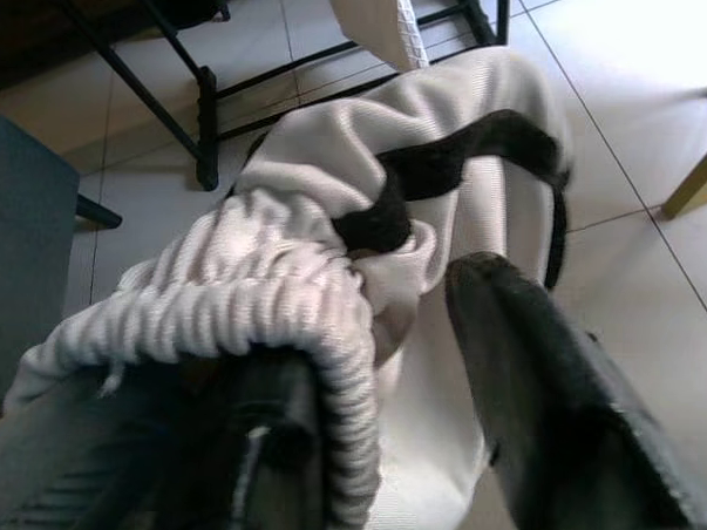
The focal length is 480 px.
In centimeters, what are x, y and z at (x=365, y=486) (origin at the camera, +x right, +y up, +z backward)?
(0.2, -3.4, -7.3)

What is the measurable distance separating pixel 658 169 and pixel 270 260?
974 millimetres

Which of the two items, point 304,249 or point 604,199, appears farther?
point 604,199

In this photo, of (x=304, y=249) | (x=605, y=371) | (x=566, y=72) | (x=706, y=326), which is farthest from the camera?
(x=566, y=72)

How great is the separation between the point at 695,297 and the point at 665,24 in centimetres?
60.4

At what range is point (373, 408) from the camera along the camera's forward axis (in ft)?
0.233

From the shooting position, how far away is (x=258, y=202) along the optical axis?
0.099 metres

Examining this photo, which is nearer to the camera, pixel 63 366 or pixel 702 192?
pixel 63 366

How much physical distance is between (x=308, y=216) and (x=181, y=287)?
0.035m

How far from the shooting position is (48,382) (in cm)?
7.5

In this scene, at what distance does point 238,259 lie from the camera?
0.087 m

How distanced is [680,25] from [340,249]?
120.5 cm

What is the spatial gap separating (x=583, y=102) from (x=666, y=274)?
389mm

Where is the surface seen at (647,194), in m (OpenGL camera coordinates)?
(0.527, 0.127, -0.846)

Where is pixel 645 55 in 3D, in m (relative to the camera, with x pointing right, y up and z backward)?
(0.596, 0.428, -0.963)

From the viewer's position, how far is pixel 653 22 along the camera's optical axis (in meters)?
0.992

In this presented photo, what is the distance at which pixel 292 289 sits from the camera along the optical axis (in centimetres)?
7.0

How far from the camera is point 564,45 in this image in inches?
40.58

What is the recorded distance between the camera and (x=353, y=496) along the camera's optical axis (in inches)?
2.84

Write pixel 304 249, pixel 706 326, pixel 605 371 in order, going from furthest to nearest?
pixel 706 326
pixel 304 249
pixel 605 371

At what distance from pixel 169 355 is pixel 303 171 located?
0.052 m

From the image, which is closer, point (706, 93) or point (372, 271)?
point (372, 271)

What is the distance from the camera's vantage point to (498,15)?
90.8 centimetres
